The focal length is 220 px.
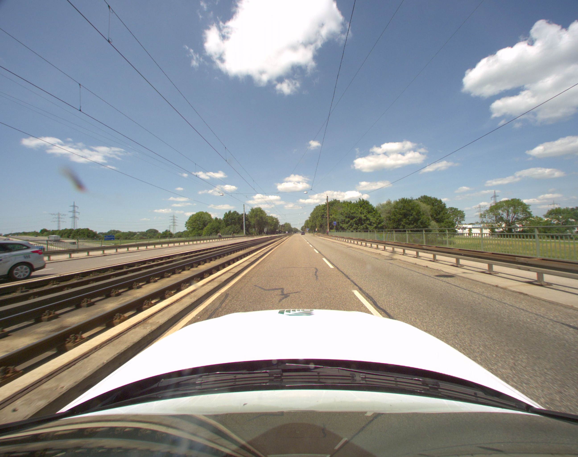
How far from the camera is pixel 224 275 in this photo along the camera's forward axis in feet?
22.3

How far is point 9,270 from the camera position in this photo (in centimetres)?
738

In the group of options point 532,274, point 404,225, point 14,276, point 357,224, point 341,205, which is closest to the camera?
point 532,274

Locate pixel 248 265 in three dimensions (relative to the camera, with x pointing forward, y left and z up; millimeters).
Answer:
(9158, 1875, -1584)

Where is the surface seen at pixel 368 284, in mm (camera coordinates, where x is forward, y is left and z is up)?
(6000, -2087, -1559)

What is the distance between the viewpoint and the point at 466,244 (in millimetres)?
11856

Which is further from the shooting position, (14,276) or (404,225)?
(404,225)

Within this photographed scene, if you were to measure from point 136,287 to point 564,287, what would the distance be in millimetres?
10642

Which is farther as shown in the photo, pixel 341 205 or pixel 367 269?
pixel 341 205

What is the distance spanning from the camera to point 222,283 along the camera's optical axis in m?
5.96

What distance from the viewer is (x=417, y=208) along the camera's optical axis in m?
64.7

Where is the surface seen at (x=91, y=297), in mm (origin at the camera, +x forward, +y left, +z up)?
(4868, 4546, -1562)

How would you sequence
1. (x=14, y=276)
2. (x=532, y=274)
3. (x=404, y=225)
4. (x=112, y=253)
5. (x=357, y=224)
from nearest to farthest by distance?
1. (x=532, y=274)
2. (x=14, y=276)
3. (x=112, y=253)
4. (x=357, y=224)
5. (x=404, y=225)

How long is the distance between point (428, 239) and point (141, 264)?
57.9 feet

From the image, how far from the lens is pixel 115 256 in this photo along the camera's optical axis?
57.4ft

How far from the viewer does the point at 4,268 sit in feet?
23.9

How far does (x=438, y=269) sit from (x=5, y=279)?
14.9m

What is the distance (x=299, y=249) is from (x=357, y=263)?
26.9 ft

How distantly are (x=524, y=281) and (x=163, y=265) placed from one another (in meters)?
12.7

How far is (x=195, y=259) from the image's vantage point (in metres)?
11.1

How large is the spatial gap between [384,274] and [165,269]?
8.28 metres

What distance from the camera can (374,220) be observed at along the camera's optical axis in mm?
51490
